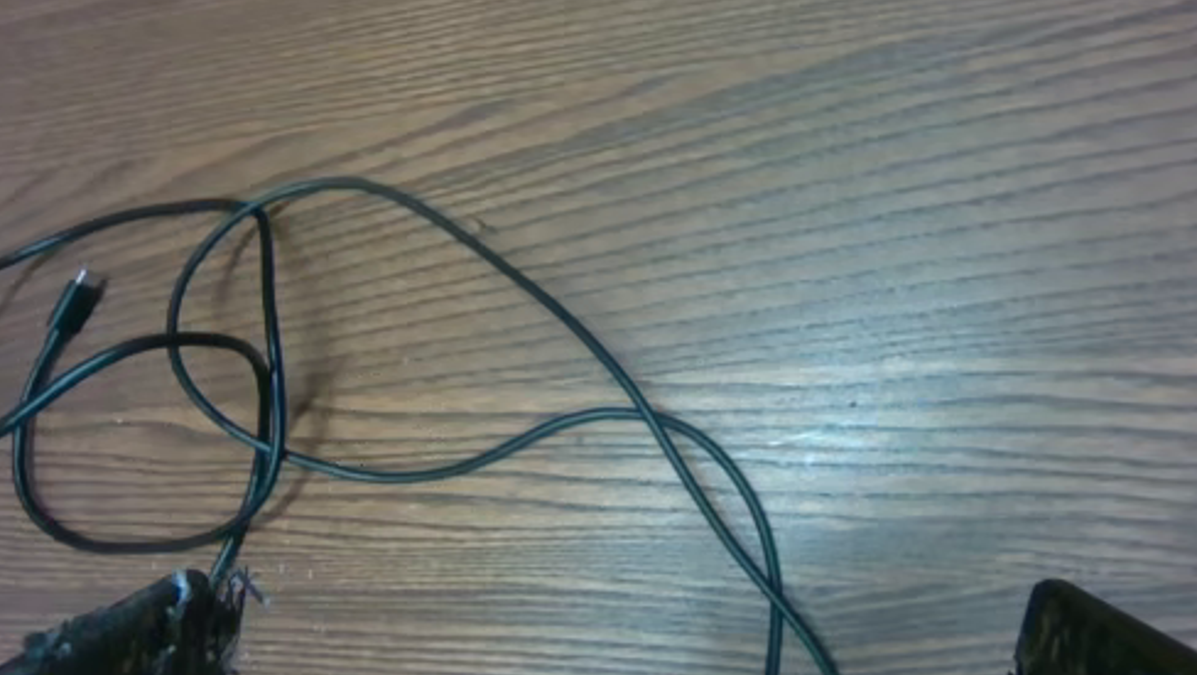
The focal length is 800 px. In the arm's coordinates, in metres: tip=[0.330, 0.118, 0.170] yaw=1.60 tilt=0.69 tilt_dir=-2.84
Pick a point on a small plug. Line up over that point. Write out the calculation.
Small plug: pixel (84, 290)
Where the gripper would land: (753, 550)
Gap right in the image: about -0.294 m
Gap up in the image: about 0.107 m
Image right, in the arm's axes = (cos(yaw), sin(yaw)) = (cos(1.60), sin(1.60)) = (-0.029, 1.000)
Image up, in the arm's axes = (-sin(yaw), cos(yaw)) = (-1.000, -0.029)
Move = gap right * image right + gap up * image up = -0.294 * (-0.029, 1.000) + 0.107 * (-1.000, -0.029) = (-0.098, -0.297) m
New position = tip + move = (0.330, 0.118) + (-0.098, -0.297) = (0.232, -0.179) m
Distance to move = sqrt((-0.098)^2 + (-0.297)^2) = 0.313 m
Lined up already (within 0.02 m)? 0.313 >= 0.02, so no
